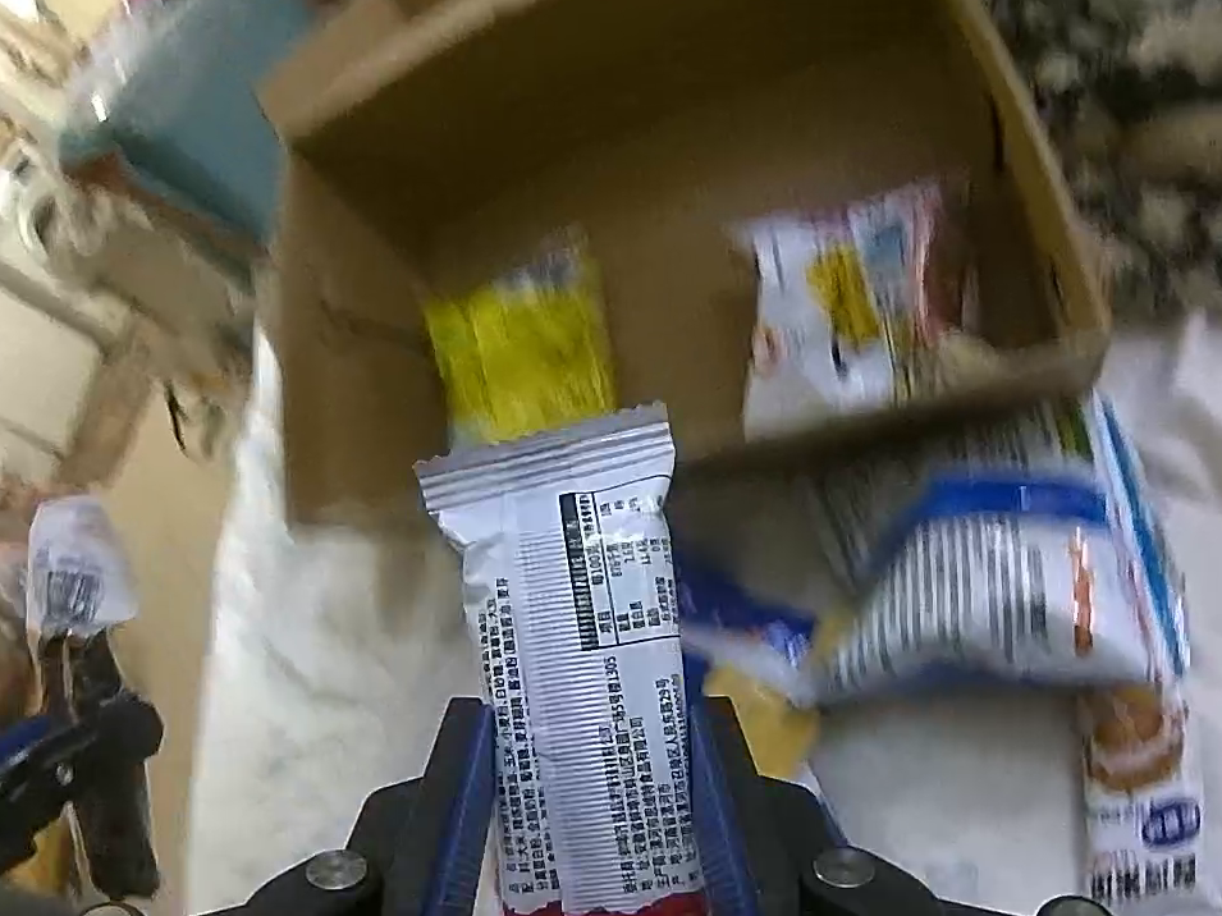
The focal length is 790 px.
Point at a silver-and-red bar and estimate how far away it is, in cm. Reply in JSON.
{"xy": [585, 696], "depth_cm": 11.9}
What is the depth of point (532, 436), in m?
0.132
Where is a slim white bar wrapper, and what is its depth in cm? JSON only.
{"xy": [1148, 798], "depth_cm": 16.1}
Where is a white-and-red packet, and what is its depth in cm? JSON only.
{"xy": [860, 300], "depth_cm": 24.0}
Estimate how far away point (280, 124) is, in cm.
30.8
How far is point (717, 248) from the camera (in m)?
0.310
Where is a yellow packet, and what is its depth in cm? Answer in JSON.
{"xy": [521, 351], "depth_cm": 31.4}
